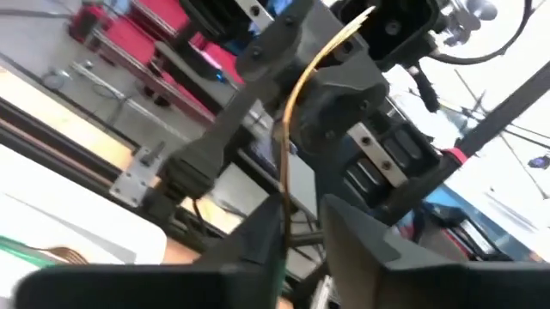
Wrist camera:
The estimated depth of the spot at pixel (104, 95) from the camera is 2.15 m.
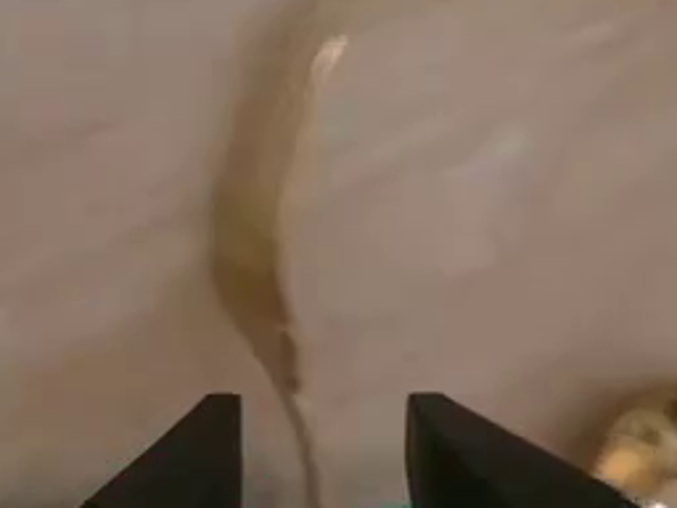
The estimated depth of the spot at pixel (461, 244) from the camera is 0.16 m.
